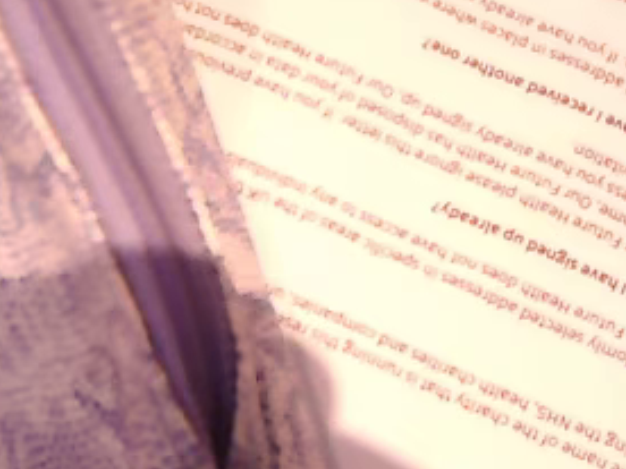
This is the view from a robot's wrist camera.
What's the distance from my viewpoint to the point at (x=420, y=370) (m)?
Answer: 0.199
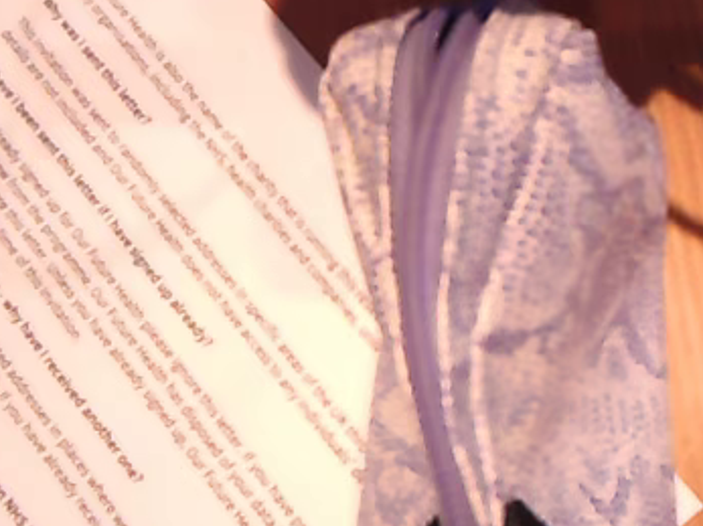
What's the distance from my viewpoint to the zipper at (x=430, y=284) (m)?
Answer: 0.115
